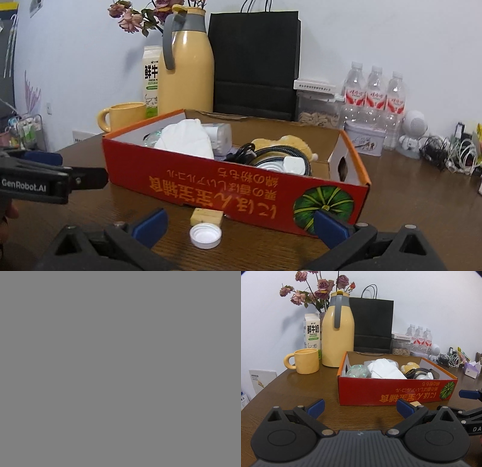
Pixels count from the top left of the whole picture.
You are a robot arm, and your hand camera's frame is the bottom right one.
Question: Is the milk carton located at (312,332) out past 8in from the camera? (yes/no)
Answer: yes

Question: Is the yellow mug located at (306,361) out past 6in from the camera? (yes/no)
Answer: yes

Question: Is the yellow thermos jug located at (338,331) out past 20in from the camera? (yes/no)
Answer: no

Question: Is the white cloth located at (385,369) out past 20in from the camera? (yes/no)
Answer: no

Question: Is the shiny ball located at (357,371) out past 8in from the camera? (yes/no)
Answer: yes

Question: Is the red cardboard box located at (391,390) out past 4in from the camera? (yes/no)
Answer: yes

